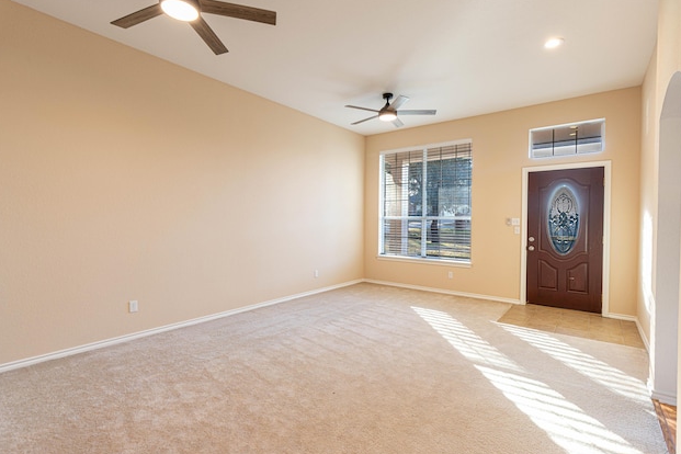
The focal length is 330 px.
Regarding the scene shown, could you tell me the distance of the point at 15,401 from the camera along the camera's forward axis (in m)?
2.38

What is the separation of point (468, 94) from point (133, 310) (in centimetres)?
505

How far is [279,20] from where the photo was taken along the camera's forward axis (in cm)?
303

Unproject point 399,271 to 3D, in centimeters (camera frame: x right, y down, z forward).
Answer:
(118, 88, 654)

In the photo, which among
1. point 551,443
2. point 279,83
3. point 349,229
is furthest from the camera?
point 349,229

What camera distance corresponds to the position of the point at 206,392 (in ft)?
8.31

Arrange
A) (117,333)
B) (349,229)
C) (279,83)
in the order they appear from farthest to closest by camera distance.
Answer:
(349,229) → (279,83) → (117,333)

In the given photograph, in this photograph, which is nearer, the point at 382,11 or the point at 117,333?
the point at 382,11

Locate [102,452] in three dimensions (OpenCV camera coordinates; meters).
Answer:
(-1.34, 1.27, 1.87)

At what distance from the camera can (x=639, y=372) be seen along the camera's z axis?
2.87m

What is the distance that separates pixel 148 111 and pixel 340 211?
3594 millimetres

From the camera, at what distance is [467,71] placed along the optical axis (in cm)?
397

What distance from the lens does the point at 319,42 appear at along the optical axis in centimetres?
338

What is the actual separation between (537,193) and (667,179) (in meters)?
2.83

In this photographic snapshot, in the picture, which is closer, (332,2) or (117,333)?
(332,2)

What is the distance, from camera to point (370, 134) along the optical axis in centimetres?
691

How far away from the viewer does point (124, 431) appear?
2.06 metres

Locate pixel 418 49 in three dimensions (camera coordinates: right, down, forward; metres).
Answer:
(0.82, -1.87, 3.48)

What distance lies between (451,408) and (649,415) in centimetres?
133

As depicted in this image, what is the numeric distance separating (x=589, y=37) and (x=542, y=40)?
0.44 meters

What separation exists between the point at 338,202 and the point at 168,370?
13.6ft

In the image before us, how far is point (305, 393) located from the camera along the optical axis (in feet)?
8.24

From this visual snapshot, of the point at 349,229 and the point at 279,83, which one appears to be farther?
the point at 349,229
